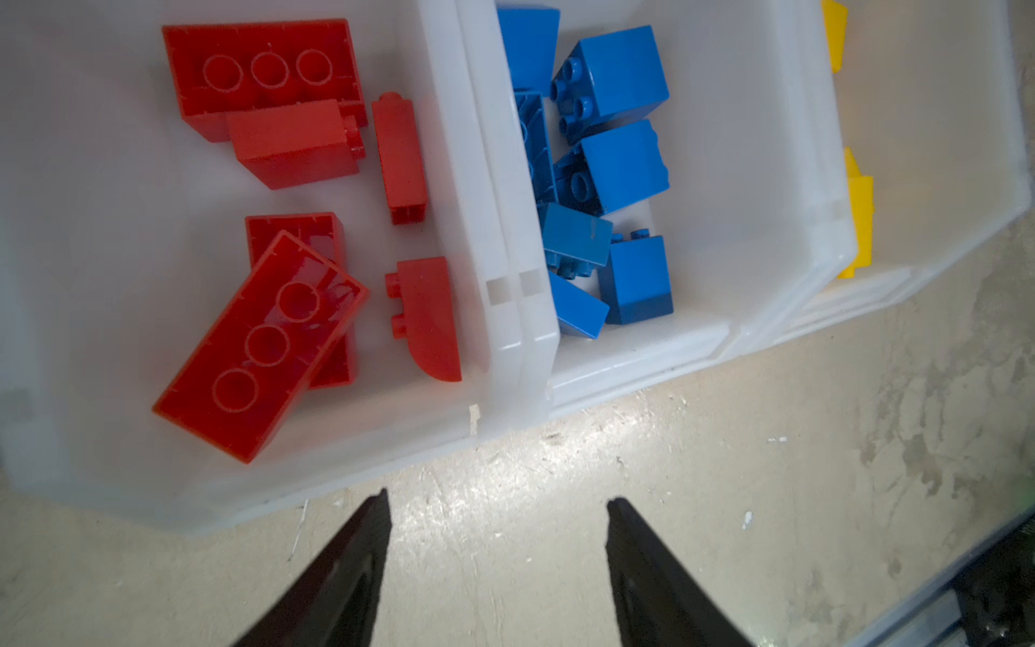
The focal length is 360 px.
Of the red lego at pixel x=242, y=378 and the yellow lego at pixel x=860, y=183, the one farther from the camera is the yellow lego.
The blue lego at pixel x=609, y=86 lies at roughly 162 millimetres from the camera.
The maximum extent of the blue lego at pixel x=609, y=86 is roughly 53 millimetres.
